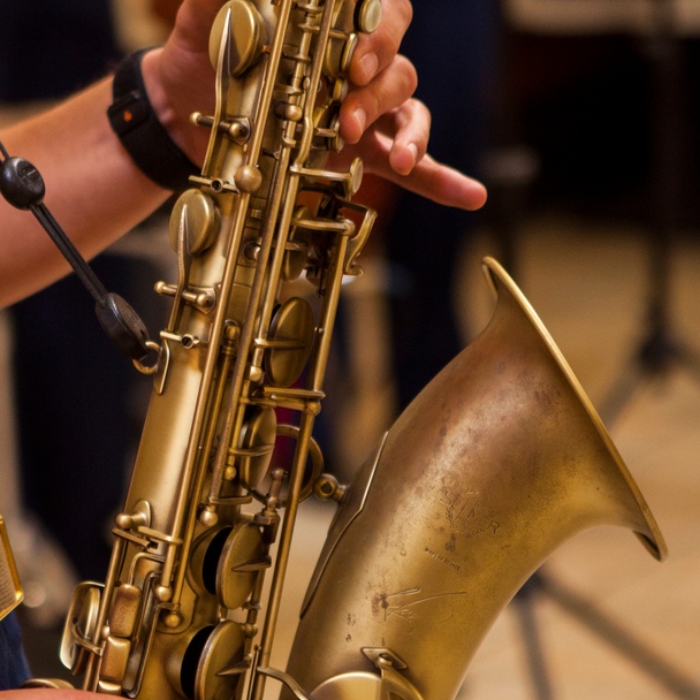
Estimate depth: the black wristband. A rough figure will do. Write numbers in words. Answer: One hundred thirty-four centimetres.
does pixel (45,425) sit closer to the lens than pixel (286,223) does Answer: Nope.
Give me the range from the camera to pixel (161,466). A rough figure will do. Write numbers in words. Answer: One hundred twenty-five centimetres.
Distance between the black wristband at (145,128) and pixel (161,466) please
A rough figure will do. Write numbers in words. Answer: Eighteen centimetres.
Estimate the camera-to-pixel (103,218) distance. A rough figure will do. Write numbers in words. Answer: One hundred thirty-seven centimetres.
